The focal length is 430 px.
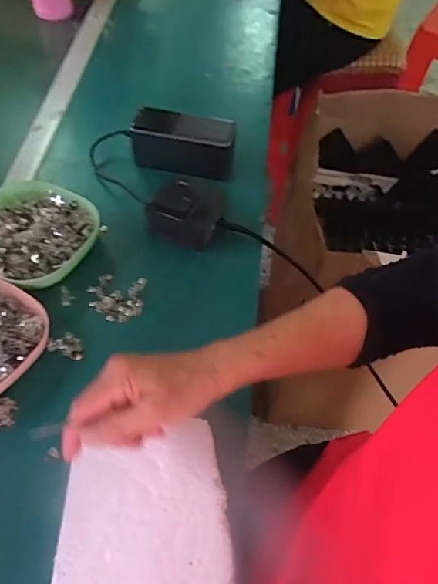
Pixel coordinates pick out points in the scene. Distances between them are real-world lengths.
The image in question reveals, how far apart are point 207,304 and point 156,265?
0.074 meters

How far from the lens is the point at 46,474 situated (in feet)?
1.227

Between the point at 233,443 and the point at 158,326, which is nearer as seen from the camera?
the point at 158,326

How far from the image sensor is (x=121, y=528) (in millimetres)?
310

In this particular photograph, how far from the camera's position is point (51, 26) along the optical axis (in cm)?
88.1

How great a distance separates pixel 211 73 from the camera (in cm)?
79.0

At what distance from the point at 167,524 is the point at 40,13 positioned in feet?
2.973

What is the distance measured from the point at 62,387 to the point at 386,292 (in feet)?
1.012

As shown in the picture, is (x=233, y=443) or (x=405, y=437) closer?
(x=405, y=437)

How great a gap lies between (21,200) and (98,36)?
43.5 centimetres

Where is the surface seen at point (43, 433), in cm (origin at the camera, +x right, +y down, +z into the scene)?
(-17.0, 13.8, 39.0)

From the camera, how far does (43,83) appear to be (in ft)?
2.884

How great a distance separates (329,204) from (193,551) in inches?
30.13

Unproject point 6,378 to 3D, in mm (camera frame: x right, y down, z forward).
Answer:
(-198, 84, 388)

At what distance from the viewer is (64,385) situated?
0.415 m

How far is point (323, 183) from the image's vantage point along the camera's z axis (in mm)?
1107

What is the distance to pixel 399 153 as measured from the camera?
1130 mm

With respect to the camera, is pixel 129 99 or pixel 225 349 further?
pixel 129 99

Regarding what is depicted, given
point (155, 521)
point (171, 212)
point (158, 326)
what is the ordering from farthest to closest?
point (171, 212), point (158, 326), point (155, 521)

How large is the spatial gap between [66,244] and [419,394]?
1.300ft

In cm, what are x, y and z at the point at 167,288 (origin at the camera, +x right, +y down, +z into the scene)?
(-5.9, 0.5, 50.2)

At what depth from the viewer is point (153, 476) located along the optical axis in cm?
33.6

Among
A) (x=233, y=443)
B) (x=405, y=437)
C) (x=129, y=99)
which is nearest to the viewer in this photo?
(x=405, y=437)
